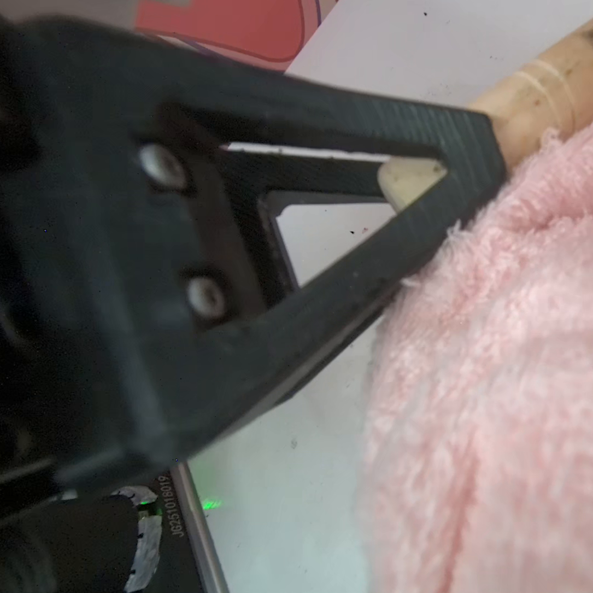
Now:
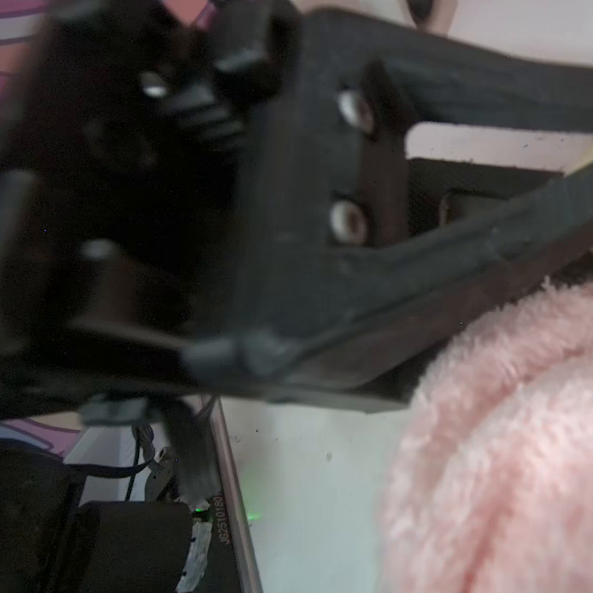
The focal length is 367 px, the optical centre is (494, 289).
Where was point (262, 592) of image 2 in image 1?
[229, 578]
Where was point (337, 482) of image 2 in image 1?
[307, 466]
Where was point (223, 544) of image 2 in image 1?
[177, 536]
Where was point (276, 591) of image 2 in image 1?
[245, 577]
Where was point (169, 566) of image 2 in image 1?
[119, 558]
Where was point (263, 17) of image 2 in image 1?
moved
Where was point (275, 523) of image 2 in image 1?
[239, 507]
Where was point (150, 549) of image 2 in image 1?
[95, 543]
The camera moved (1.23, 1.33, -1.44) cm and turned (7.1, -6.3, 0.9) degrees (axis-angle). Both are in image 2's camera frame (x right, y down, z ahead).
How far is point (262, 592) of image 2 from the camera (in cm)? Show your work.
In image 1: (229, 578)
Lens distortion: small, but non-square pixels can throw off triangulation
Estimated depth ≈ 21.5 cm
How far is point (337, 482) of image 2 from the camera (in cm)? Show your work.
In image 1: (307, 466)
Lens distortion: small, but non-square pixels can throw off triangulation
Estimated depth ≈ 22.0 cm
